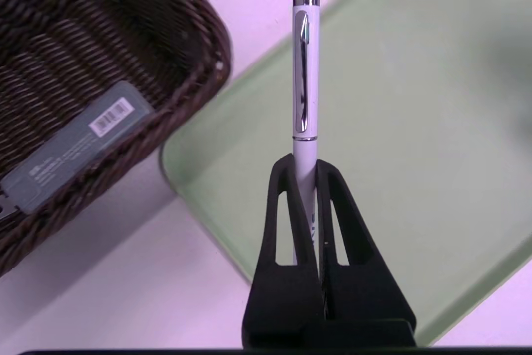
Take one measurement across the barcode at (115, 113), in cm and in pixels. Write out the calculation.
Actual size ≈ 3.5 cm
Opposite edges: (94, 132), (128, 102)
Size in pixels = sqrt((128 - 94)^2 + (132 - 102)^2) = 45 px
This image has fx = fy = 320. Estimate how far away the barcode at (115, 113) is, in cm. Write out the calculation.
Distance from the camera = focal length * actual size / size in pixels = 320 * 3.5 / 45 = 24.9 cm
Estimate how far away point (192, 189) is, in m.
0.269
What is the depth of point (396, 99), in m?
0.273
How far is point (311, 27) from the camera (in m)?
0.092
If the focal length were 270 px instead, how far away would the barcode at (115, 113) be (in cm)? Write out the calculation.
Distance from the camera = focal length * actual size / size in pixels = 270 * 3.5 / 45 = 21.0 cm
